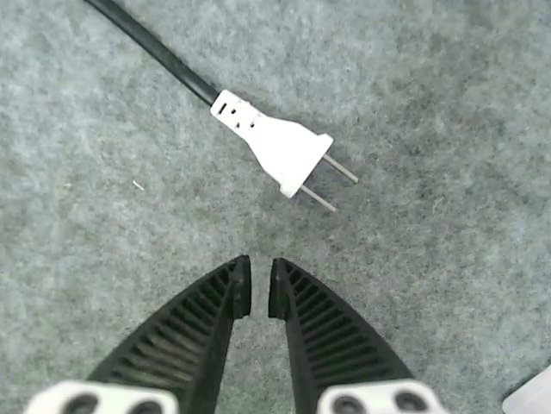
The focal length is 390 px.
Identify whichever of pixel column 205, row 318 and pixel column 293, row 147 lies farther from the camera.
Pixel column 293, row 147
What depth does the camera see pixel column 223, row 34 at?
Around 0.131 meters
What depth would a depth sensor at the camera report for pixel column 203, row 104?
Around 0.134 meters
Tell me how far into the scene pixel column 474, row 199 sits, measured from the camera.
Around 0.145 meters
